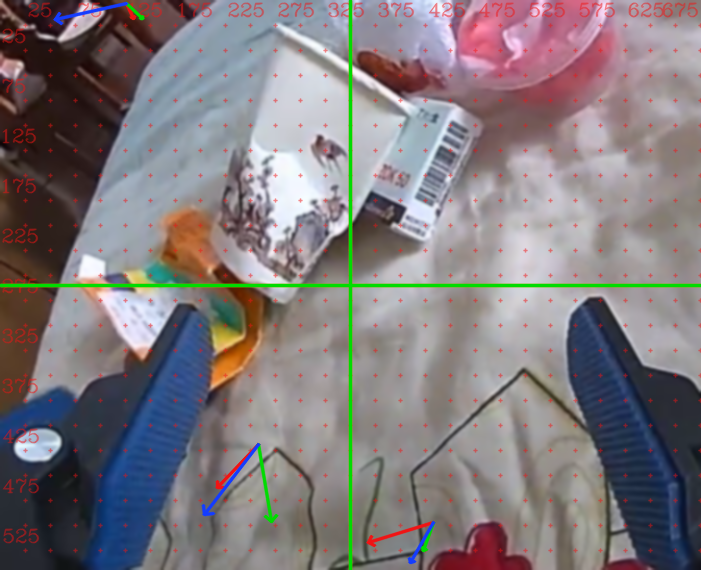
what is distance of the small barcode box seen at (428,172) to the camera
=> 211 mm
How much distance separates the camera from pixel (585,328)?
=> 108 mm
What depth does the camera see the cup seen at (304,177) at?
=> 223 mm
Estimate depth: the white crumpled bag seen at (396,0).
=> 204 mm
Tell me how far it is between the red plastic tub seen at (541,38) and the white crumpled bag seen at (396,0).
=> 50 mm
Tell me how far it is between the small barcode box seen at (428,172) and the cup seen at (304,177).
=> 43 mm
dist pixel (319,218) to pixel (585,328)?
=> 131 mm
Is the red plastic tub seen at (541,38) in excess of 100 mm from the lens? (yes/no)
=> Yes
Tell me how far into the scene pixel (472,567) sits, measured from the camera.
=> 157 mm
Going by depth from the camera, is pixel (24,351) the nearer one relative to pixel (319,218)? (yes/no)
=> No
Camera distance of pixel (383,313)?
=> 219 mm
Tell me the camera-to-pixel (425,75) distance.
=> 212 mm
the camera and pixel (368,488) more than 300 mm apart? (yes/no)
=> No
